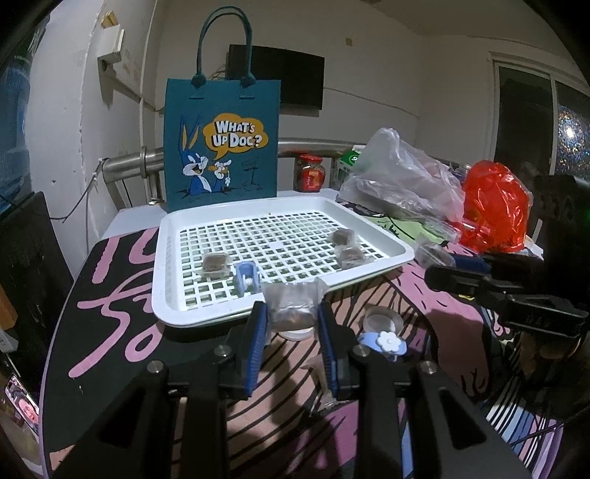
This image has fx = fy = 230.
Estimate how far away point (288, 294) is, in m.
0.122
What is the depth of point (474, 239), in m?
0.372
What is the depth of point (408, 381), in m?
0.065
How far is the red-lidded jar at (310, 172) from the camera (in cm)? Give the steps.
Physical size: about 8.8 cm
Edges: (294, 172), (325, 172)
Apparent size = 325 - 294 = 31 px
Depth = focal length * physical size / apparent size = 230 * 8.8 / 31 = 65.3 cm
